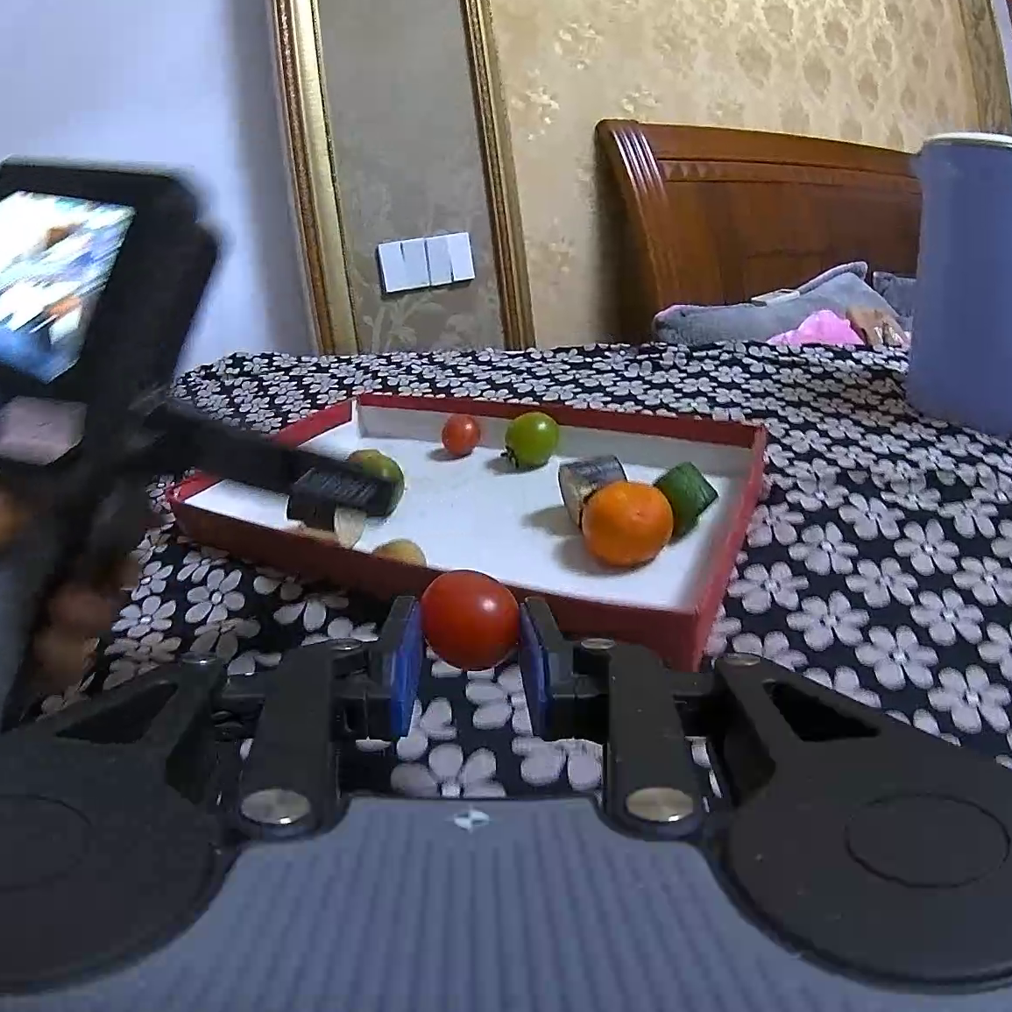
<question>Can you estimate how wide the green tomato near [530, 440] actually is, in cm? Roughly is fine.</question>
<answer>3 centimeters.</answer>
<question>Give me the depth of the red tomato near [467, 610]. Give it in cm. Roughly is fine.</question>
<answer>13 centimeters.</answer>
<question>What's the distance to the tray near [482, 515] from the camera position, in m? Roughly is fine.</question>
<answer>0.38 meters.</answer>
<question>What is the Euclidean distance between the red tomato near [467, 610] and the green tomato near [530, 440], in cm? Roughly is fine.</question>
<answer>29 centimeters.</answer>
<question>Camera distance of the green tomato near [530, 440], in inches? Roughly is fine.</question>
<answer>16 inches.</answer>
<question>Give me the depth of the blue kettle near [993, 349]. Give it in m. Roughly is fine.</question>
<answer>0.37 meters.</answer>
